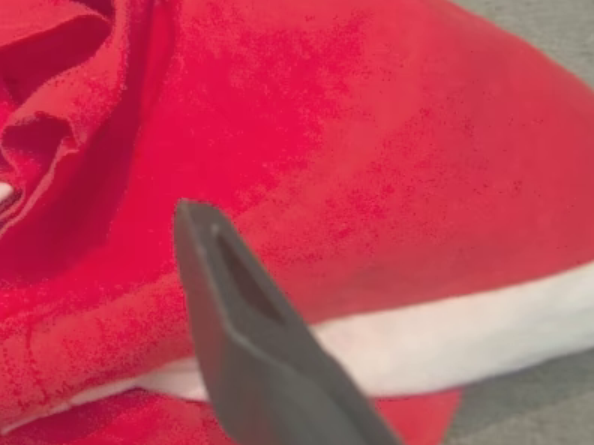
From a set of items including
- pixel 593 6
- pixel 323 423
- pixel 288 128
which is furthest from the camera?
pixel 593 6

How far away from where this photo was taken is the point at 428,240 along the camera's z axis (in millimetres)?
158

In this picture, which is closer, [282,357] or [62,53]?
[282,357]

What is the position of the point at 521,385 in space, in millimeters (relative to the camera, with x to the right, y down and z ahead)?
(50, 39, 204)

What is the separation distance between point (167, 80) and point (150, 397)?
68mm

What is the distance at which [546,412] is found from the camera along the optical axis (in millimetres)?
201

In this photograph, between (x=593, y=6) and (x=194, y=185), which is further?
(x=593, y=6)

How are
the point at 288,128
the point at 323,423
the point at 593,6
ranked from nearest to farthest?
the point at 323,423
the point at 288,128
the point at 593,6

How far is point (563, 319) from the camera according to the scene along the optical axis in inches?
6.61

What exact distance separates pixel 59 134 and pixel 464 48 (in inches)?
3.70

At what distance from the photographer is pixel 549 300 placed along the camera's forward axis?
0.548ft

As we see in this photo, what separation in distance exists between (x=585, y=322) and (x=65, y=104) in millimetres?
110

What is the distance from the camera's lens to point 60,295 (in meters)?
0.145

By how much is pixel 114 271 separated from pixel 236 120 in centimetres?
4.2

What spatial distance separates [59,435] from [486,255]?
91 mm

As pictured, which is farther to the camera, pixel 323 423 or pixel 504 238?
pixel 504 238

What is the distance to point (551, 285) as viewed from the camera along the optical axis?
167mm

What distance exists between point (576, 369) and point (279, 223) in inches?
3.68

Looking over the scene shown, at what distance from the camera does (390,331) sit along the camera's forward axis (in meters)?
0.159

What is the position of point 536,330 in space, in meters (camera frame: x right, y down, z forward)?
(0.044, 0.021, 0.166)

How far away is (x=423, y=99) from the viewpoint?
0.171 m

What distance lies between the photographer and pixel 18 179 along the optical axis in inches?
5.57

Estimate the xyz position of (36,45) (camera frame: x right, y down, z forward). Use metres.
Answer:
(-0.055, -0.039, 0.154)
